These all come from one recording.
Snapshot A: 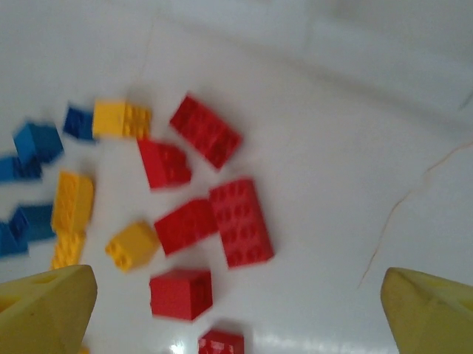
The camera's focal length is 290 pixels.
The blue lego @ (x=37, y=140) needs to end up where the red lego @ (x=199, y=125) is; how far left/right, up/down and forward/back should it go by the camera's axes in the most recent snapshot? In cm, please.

Right by 18.5 cm, up by 0.1 cm and back by 8.3 cm

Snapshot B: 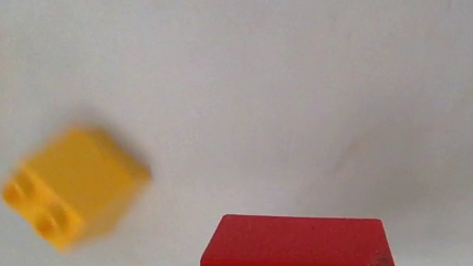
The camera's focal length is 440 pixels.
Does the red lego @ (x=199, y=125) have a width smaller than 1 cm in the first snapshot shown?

No

